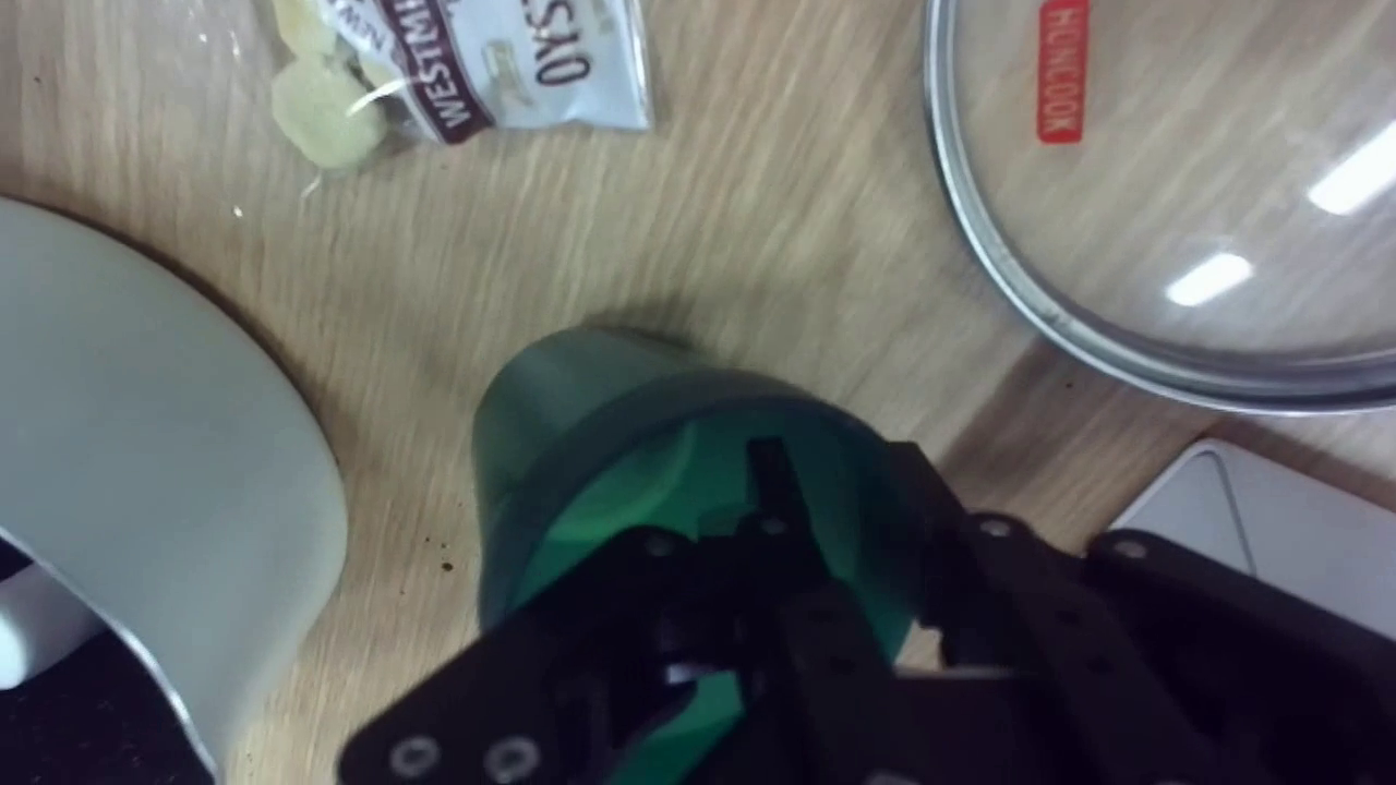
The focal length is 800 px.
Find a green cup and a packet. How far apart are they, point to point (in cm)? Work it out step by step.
Green cup: at (617, 423), depth ≈ 13.6 cm
Packet: at (429, 69), depth ≈ 15.4 cm
Offset across the image ≈ 7.7 cm
Depth offset = 15.4 - 13.6 = 1.8 cm
Straight-line distance = √(offset across the image² + depth offset²) = √(7.7² + 1.8²) = 7.9 cm
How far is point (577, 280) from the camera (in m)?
0.193
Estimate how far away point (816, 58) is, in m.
0.160
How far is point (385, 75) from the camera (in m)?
0.158
